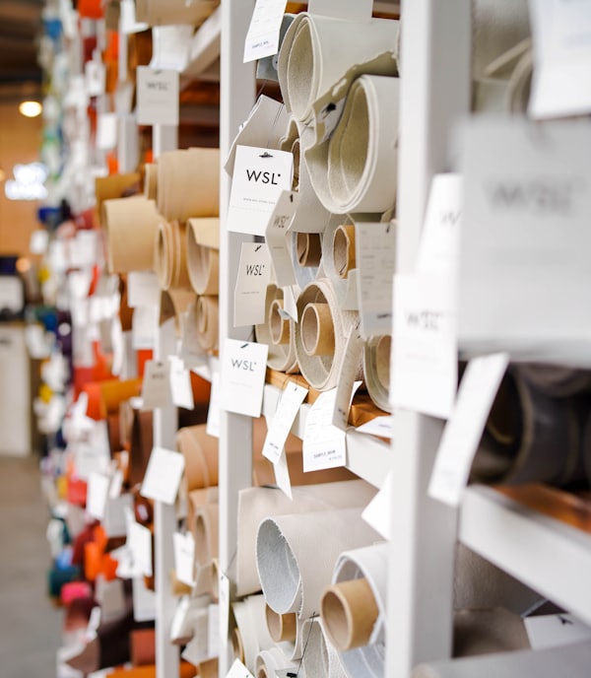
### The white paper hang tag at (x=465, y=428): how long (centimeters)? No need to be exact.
11cm

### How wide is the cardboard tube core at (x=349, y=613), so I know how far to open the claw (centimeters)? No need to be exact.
6cm

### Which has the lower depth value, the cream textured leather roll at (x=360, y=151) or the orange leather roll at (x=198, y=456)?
the cream textured leather roll

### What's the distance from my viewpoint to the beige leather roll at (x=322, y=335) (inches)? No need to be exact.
47in

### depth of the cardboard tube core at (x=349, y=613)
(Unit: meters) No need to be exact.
1.02m

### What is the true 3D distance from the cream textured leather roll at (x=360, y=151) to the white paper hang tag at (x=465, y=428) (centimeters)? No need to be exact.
41cm

